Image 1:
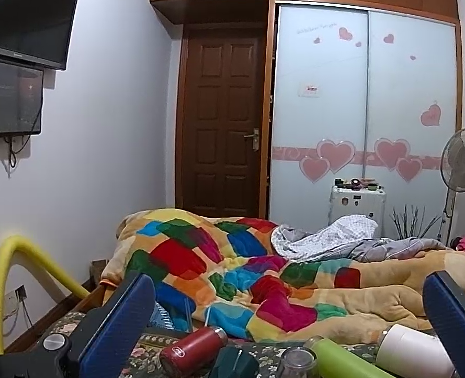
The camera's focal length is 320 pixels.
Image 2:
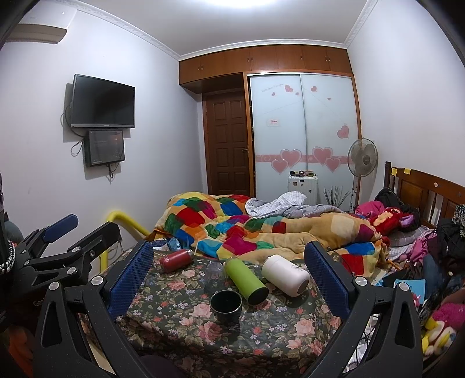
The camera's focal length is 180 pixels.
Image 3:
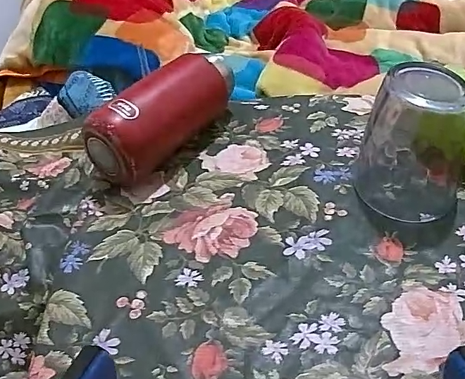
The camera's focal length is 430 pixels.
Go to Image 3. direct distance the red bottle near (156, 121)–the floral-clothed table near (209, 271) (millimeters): 109
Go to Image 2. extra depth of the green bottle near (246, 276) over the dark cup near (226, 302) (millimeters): 83
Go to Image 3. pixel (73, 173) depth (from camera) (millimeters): 337
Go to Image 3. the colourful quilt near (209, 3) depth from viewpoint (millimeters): 829
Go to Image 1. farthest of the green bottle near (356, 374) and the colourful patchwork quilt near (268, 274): colourful patchwork quilt
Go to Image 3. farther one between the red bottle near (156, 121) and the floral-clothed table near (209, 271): red bottle
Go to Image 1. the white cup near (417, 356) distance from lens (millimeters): 381
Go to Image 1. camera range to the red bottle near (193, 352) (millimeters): 475
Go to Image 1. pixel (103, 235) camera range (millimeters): 1980
